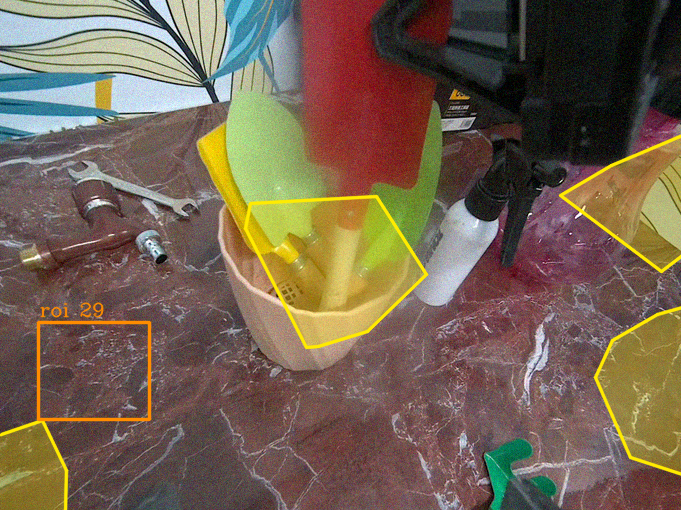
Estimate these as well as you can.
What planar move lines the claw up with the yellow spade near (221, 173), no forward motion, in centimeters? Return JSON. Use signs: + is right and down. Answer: {"right_cm": -7.7, "down_cm": -5.8}
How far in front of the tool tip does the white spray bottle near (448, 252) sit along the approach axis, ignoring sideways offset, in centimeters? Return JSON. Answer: {"value_cm": 24.9}
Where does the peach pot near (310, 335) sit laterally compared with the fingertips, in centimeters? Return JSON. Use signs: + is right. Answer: {"right_cm": -1.9}
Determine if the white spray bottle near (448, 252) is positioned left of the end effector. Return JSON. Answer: {"value": false}
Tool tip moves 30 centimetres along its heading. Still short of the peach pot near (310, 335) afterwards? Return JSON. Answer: {"value": false}
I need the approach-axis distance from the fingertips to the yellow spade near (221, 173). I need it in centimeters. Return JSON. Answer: {"value_cm": 17.4}
